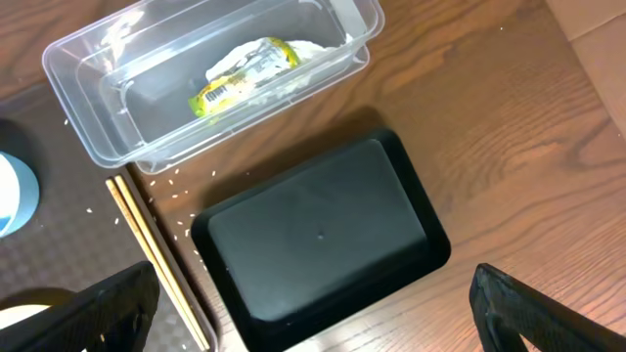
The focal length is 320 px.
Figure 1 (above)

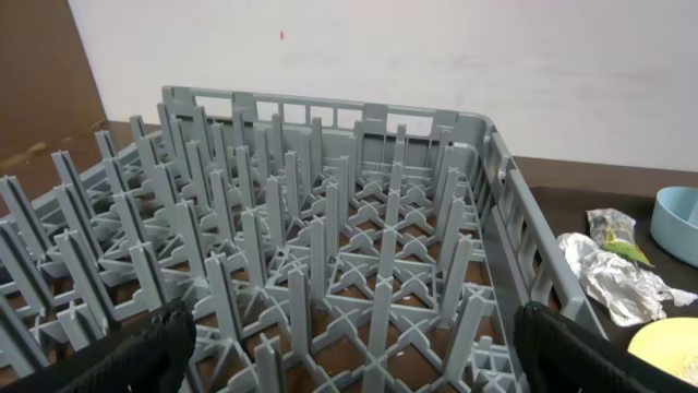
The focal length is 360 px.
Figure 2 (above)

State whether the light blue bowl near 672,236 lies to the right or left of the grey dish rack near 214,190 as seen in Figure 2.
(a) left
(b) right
b
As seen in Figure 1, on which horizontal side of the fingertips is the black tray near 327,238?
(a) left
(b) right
b
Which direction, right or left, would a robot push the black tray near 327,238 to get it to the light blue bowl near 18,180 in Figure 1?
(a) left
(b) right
a
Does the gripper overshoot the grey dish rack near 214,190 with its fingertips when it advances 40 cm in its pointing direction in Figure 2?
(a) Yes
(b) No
a
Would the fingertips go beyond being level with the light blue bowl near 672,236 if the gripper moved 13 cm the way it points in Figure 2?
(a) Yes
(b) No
b
